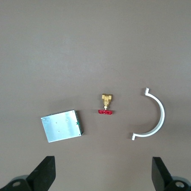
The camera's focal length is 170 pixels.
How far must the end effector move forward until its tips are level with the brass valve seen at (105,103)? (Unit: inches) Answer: The brass valve seen at (105,103): 17.0 in.
